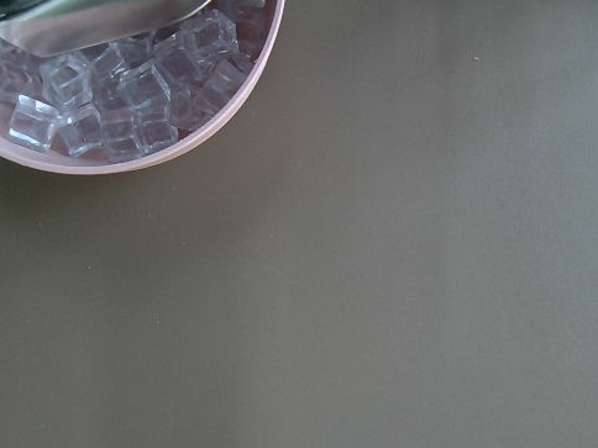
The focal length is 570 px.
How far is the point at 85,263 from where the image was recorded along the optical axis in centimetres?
37.2

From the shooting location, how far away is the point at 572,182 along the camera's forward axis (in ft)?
1.206

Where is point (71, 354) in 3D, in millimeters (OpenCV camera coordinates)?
(-149, 86, 368)

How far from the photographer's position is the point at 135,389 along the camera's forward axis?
365 millimetres

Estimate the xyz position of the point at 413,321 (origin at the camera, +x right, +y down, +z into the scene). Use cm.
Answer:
(7.3, 6.2, 36.4)

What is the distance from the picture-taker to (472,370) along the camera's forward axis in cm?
36.1

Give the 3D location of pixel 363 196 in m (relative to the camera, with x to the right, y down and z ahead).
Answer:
(0.042, -0.017, 0.370)

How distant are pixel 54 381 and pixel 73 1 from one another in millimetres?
233

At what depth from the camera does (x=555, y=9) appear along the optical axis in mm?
376

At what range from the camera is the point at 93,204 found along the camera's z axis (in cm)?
37.4

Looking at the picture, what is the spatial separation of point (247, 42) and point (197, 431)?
24.1 cm

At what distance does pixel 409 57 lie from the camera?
37.6 cm

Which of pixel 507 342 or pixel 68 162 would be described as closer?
pixel 68 162

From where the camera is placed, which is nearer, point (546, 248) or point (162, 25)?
point (162, 25)

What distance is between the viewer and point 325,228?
0.369m

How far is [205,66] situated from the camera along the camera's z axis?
1.027 feet

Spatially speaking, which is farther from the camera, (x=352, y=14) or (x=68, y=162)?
(x=352, y=14)

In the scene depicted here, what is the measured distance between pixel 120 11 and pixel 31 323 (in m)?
0.208

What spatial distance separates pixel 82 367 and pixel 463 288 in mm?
252

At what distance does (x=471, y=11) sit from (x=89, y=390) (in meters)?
0.349

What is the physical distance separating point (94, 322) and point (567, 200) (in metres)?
0.314
